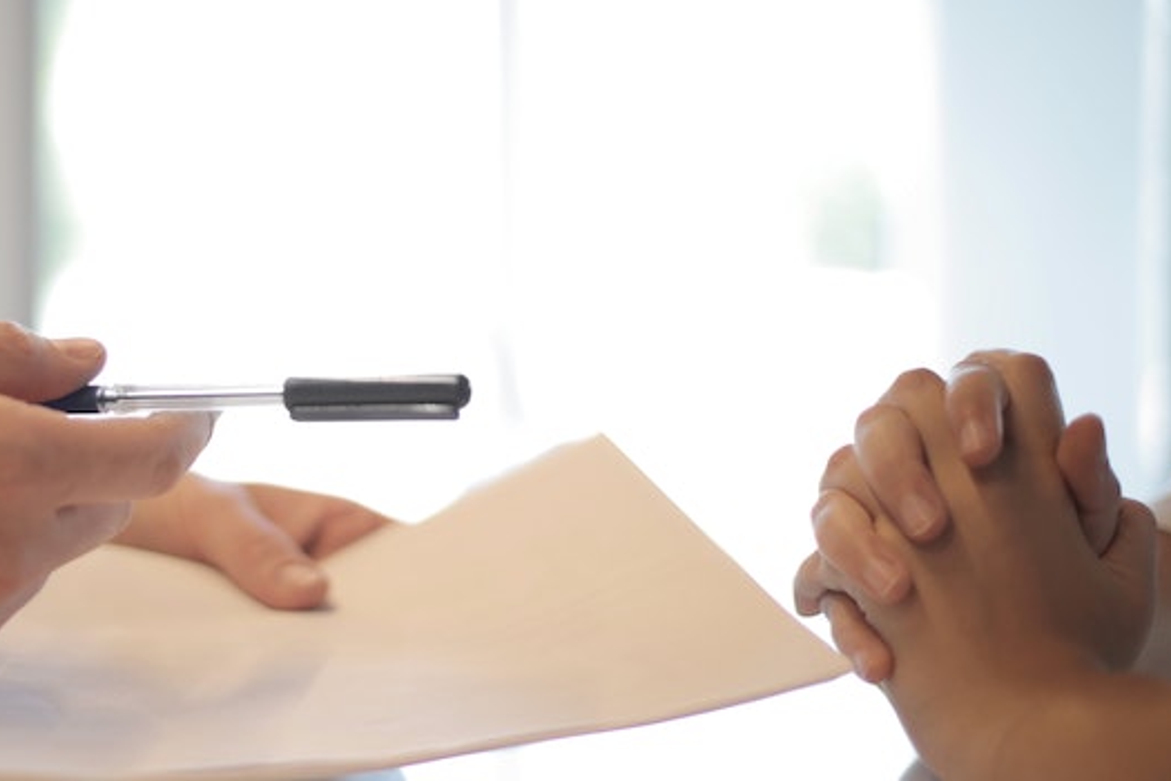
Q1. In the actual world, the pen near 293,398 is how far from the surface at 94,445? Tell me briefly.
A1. Best guess: 2.5 inches.

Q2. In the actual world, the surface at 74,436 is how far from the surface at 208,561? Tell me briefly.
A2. Best guess: 8.8 inches.

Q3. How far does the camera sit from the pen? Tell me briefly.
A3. Maybe 27.1 inches.

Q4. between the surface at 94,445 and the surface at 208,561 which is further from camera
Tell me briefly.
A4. The surface at 208,561 is farther.

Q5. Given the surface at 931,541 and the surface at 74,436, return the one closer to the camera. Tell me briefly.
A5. The surface at 74,436, it seems.

